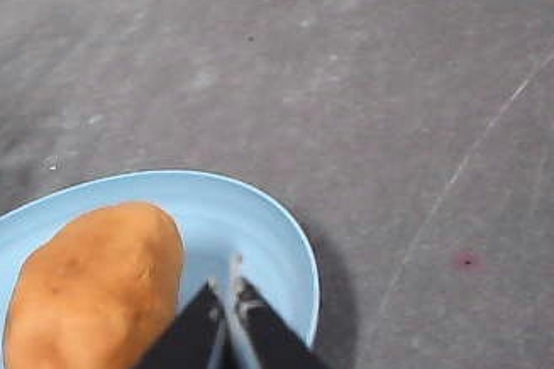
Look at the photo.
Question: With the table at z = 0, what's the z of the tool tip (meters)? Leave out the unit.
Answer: 0.126

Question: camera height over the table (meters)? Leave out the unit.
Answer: 0.217

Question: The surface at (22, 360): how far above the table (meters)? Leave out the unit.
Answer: 0.046

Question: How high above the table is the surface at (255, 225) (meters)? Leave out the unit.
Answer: 0.015

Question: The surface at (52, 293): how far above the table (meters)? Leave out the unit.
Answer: 0.058

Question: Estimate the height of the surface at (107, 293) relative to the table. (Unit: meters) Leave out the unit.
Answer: 0.054

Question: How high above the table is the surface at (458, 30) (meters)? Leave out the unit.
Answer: 0.000

